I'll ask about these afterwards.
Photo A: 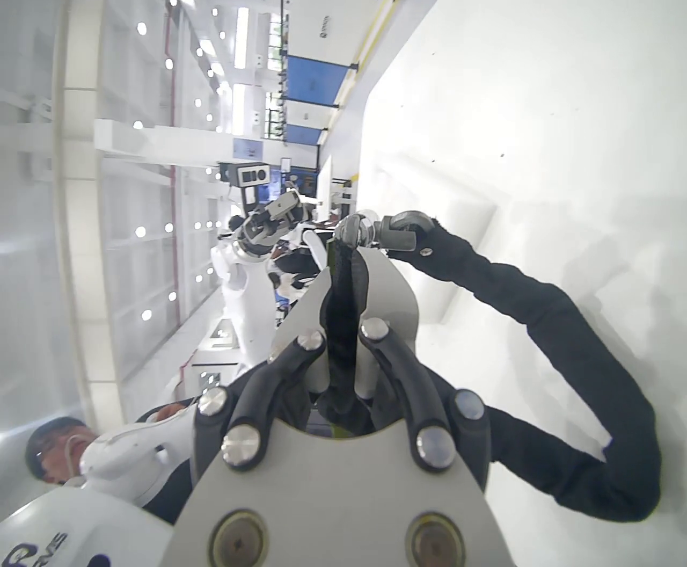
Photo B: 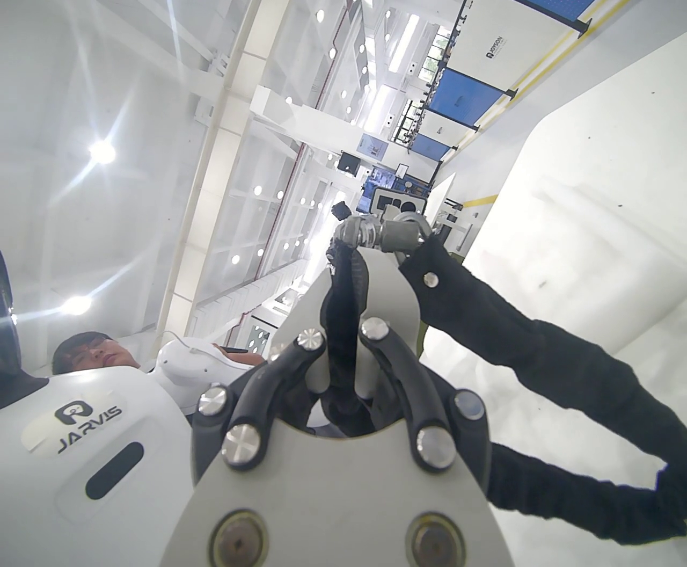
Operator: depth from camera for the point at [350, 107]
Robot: approx. 5.7 metres
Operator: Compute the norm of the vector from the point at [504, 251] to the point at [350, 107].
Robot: approx. 6.5 metres
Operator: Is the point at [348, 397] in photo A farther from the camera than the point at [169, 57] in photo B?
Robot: no
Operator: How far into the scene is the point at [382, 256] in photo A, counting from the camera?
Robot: approx. 0.1 metres
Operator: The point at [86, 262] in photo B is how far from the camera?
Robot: approx. 2.8 metres
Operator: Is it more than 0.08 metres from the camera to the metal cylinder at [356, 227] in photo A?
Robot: yes
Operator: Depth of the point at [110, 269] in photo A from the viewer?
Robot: approx. 3.5 metres
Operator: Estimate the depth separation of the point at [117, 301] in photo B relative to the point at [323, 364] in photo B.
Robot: approx. 3.3 metres
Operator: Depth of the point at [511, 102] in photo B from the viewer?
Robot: approx. 3.2 metres
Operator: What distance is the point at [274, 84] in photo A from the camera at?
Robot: approx. 5.3 metres
